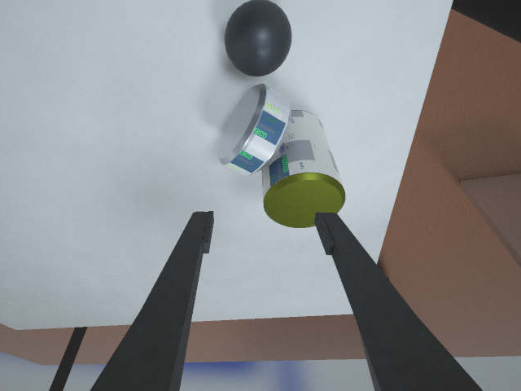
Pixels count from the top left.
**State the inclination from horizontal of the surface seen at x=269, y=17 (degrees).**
52

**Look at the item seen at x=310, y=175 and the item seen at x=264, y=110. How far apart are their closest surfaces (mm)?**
5

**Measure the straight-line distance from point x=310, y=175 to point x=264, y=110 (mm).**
66

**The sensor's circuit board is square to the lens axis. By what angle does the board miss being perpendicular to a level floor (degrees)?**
44

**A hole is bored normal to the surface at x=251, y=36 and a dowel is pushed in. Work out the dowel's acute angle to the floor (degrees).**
66

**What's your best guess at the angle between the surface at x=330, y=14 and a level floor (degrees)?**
0

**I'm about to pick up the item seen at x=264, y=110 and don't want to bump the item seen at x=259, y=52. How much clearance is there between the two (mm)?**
9

